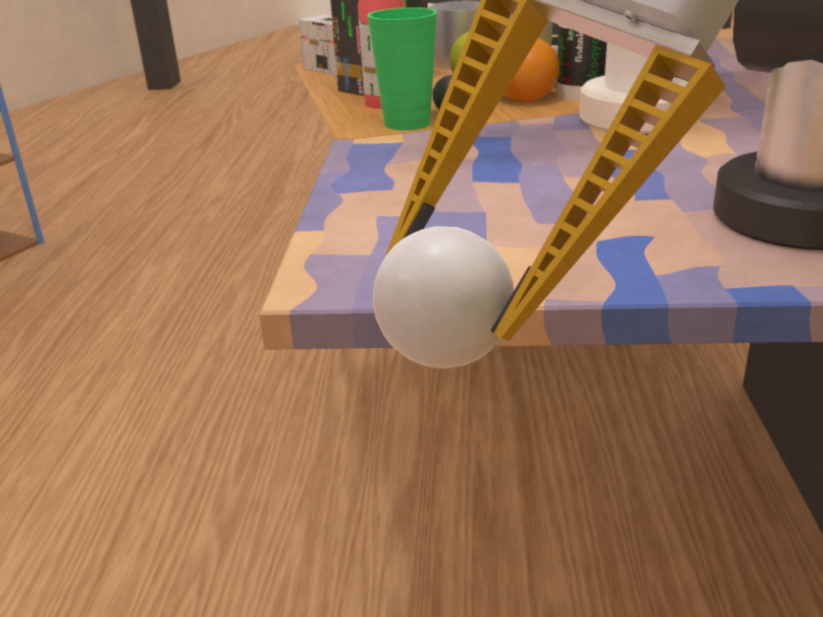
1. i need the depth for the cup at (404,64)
Around 84.0 cm
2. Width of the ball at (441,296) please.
Around 4.9 cm
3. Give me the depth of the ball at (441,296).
Around 30.6 cm
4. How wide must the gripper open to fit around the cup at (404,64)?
Around 5.9 cm
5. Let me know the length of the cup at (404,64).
Around 12.8 cm
